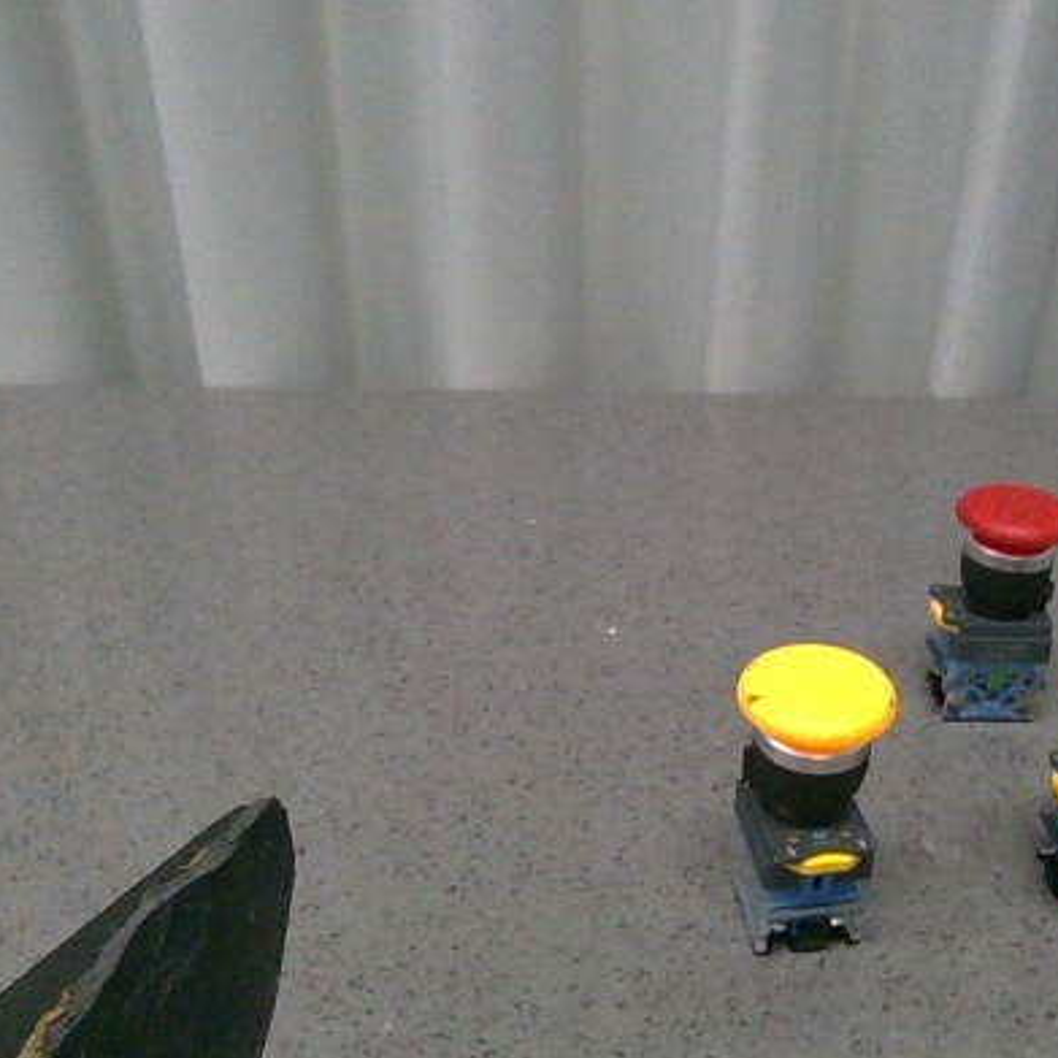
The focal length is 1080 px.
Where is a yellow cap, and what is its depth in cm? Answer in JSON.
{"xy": [823, 702], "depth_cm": 25.9}
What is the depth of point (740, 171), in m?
0.61
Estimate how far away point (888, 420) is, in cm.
64.4
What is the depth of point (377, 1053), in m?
0.26
